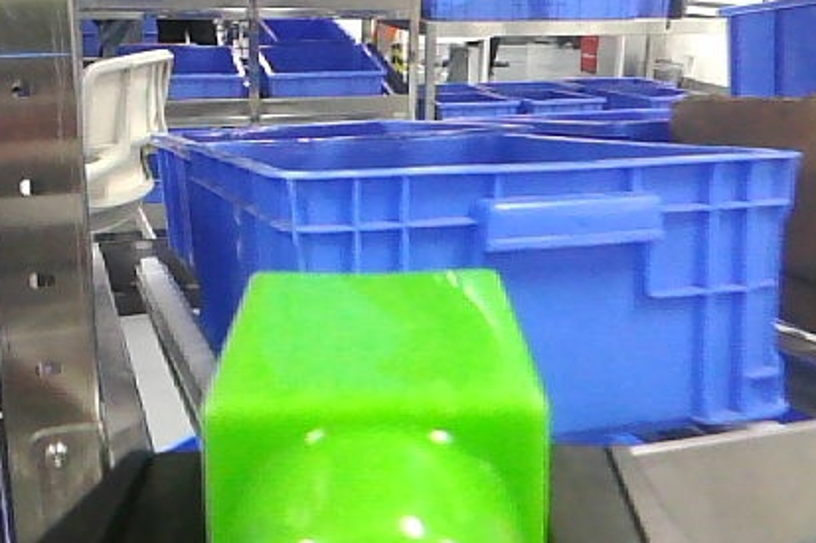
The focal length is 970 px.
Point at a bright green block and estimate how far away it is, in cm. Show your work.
Pixel: (376, 437)
Endpoints: (208, 511), (546, 511)
Size in the image = 546 − 208 = 338 px
Actual size ≈ 3.0 cm
Distance = focal length × actual size / size in the image = 970 × 3.0 / 338 = 8.6 cm
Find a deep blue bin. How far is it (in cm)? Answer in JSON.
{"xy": [631, 249], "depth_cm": 54.4}
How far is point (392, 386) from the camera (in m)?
0.085
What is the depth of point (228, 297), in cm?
73.7
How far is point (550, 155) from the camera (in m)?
0.879
